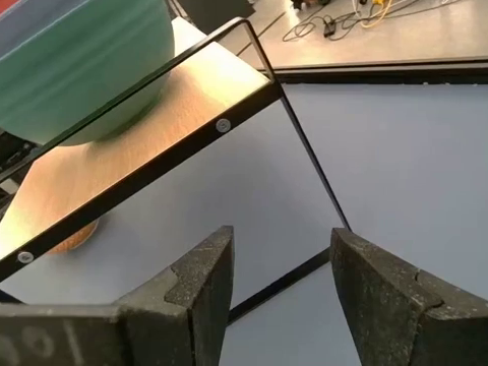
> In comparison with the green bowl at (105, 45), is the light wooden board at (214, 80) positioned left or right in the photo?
right
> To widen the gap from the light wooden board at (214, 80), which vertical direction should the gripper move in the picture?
down
